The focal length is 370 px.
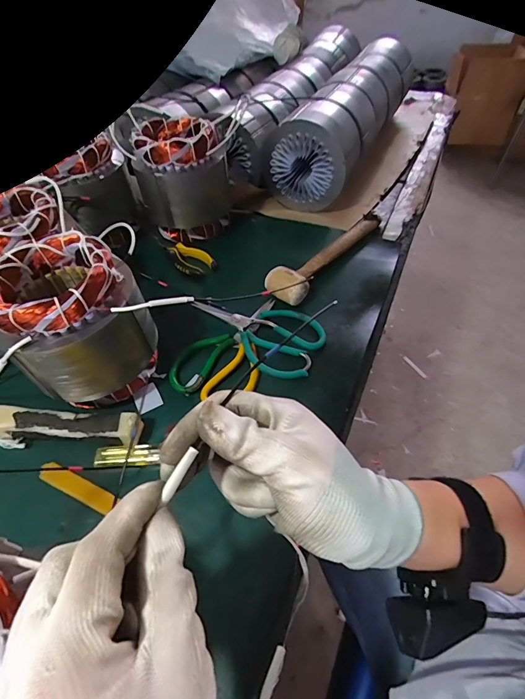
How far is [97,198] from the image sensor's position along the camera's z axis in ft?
1.95

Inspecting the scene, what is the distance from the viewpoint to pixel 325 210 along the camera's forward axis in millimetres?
753

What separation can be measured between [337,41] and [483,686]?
1301 mm

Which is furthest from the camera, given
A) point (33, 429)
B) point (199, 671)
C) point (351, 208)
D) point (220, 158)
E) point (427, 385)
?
point (427, 385)

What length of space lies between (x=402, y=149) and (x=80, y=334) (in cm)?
85.9

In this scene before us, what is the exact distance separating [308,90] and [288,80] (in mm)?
57

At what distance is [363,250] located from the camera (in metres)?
0.64

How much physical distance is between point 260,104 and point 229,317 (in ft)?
1.58

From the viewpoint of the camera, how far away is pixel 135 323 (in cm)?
40.6

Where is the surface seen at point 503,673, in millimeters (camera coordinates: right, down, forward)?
(169, 228, 260)

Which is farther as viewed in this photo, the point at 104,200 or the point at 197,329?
the point at 104,200

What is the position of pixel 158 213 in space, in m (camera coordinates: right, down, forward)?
(-0.173, -0.227, 0.620)

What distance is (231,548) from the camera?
341 millimetres

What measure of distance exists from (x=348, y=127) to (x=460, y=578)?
0.69 metres

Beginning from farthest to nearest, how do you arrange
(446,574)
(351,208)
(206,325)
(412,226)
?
1. (351,208)
2. (412,226)
3. (206,325)
4. (446,574)

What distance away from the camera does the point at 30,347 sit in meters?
0.36

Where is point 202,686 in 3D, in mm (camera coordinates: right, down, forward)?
(-24, 137, 150)

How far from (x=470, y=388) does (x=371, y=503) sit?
1.38m

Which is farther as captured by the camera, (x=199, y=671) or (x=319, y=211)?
(x=319, y=211)

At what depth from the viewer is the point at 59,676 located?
0.425 feet

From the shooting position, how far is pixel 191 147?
0.55 metres

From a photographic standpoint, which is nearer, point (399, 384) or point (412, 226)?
point (412, 226)

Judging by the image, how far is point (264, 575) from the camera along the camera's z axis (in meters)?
0.33
